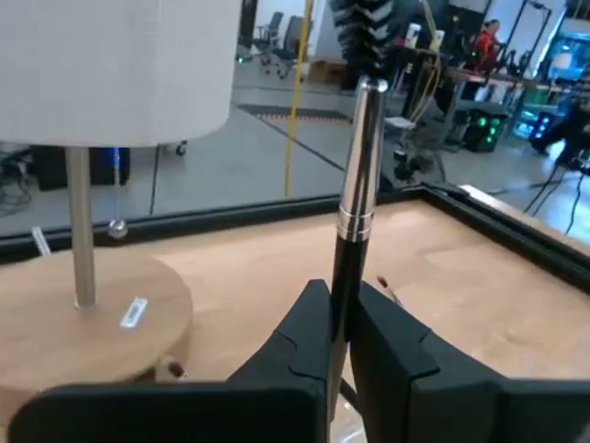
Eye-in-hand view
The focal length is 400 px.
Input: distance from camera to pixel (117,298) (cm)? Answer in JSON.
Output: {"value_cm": 27.8}
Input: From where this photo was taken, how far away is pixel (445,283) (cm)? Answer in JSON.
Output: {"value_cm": 44.2}
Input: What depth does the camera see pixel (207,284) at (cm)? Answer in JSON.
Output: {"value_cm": 36.1}
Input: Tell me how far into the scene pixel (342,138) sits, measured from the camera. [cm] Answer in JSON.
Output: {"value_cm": 400.0}
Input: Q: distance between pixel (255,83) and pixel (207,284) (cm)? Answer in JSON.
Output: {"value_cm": 468.9}
